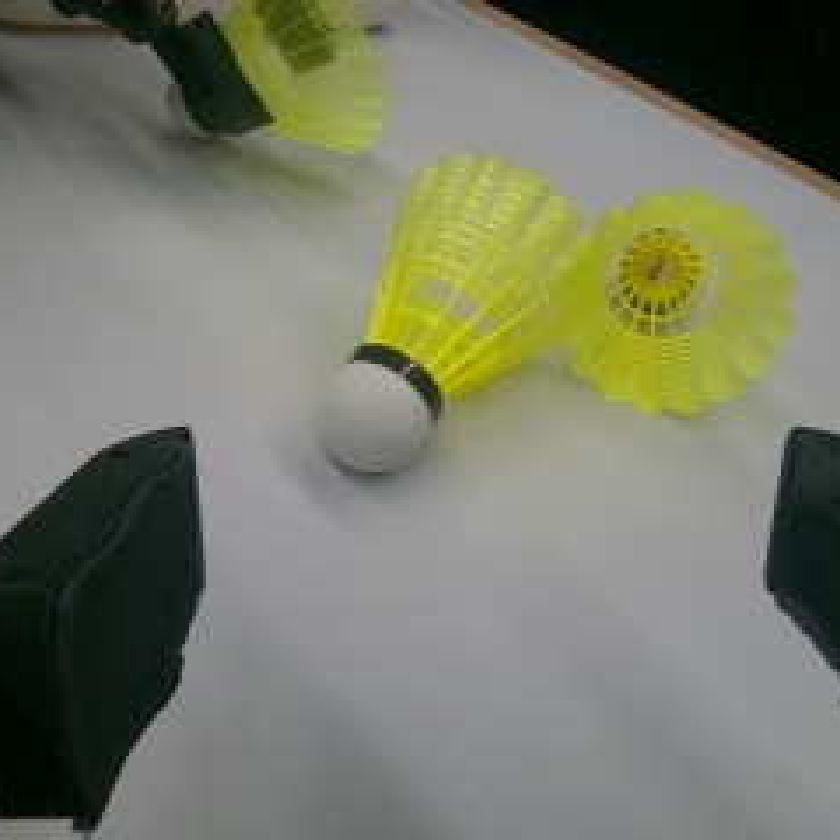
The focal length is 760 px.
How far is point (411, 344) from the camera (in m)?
0.18
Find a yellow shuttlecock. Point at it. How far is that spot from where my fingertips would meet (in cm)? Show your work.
Where the fingertips would meet: pixel (481, 478), depth ≈ 11.2 cm
Yellow shuttlecock: pixel (684, 278), depth ≈ 24.9 cm
Ahead = object depth - fingertip depth = 24.9 - 11.2 = 13.7 cm
Right of the fingertips ≈ 7.8 cm
Down from the fingertips ≈ -5.6 cm
Distance = √(ahead² + right² + down²) = √(13.7² + 7.8² + (-5.6)²) = 16.7 cm
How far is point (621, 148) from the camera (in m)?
0.39
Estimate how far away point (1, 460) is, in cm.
16.5
